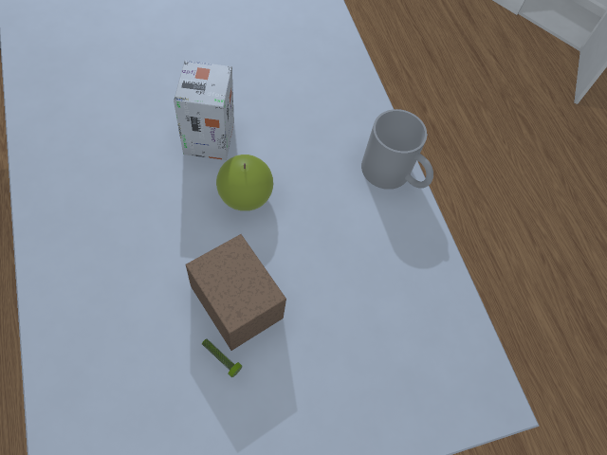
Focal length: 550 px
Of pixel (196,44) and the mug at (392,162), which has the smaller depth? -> That's the mug at (392,162).
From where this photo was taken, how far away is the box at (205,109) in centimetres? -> 72.9 centimeters.
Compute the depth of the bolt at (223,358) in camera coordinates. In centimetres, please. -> 67.5 centimeters.
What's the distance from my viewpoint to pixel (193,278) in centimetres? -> The depth is 65.9 centimeters.
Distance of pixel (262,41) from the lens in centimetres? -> Looks like 94.8 centimeters.
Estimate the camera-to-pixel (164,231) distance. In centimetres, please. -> It's about 76.4 centimeters away.
